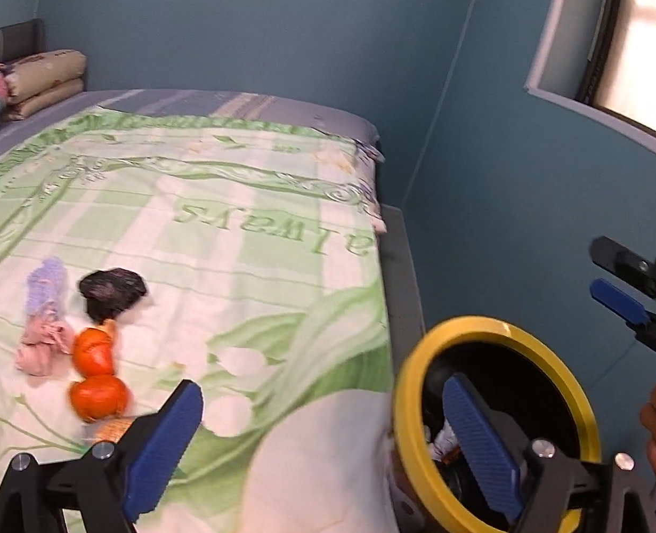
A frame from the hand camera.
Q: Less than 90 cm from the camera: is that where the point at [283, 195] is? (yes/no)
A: yes
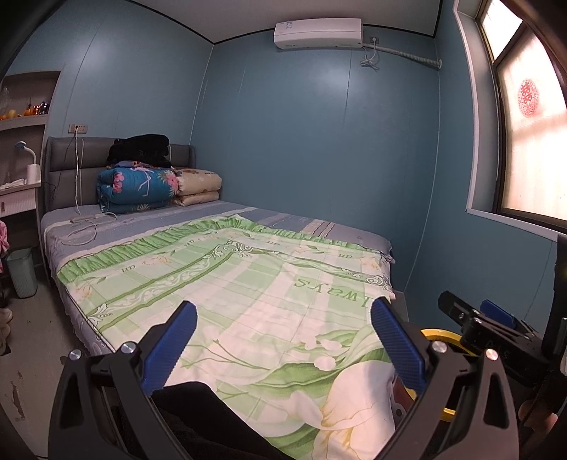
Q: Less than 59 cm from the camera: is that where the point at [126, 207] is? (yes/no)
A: no
